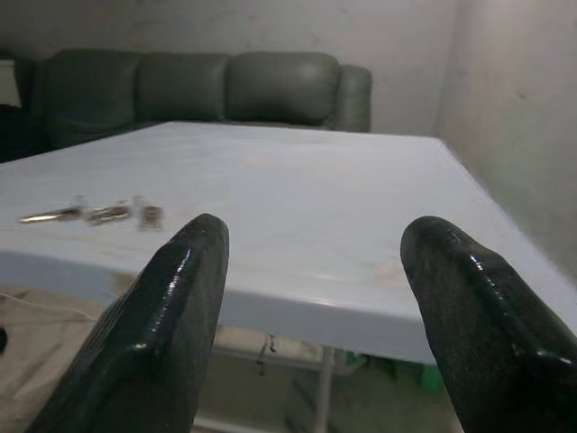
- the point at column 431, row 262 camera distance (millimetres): 87
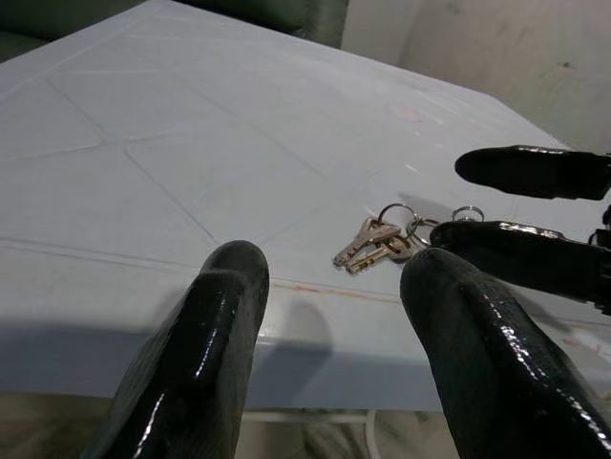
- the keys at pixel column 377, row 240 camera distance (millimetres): 208
